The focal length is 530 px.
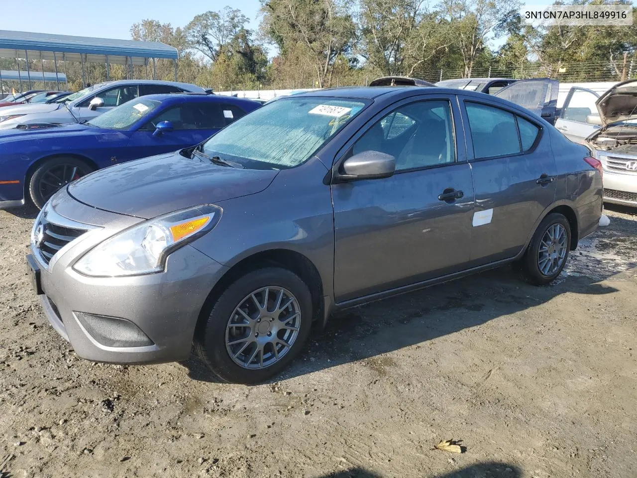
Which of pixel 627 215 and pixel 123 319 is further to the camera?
pixel 627 215

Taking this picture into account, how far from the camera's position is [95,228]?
2.62 m

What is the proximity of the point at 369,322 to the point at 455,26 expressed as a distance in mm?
42153

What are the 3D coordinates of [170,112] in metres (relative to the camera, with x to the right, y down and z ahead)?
(-1.99, -1.71, 7.11)

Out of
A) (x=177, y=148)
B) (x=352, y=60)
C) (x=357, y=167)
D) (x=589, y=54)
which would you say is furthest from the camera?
(x=352, y=60)

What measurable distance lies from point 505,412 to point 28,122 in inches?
341

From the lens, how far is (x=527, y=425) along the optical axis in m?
2.69

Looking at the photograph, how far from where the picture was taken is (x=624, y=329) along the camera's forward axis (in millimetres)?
3873

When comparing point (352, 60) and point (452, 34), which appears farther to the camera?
point (352, 60)

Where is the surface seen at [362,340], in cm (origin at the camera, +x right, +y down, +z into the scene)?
(30, 68, 354)

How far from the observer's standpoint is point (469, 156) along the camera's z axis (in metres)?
3.79

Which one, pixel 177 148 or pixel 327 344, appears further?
pixel 177 148

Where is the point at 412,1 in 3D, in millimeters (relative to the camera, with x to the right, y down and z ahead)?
(7527, -18966, 41969)

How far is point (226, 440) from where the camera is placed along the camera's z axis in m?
2.48

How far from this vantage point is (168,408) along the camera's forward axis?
2729 mm

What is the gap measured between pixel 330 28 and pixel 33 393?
49.1m

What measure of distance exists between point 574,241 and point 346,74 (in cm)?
4322

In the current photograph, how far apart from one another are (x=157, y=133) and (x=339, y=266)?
4.33 metres

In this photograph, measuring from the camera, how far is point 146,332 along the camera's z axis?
2.55m

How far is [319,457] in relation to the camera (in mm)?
2391

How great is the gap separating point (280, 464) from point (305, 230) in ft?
3.94

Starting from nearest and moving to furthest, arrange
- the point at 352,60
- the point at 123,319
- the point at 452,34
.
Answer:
the point at 123,319, the point at 452,34, the point at 352,60

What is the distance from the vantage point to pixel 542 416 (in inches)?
109
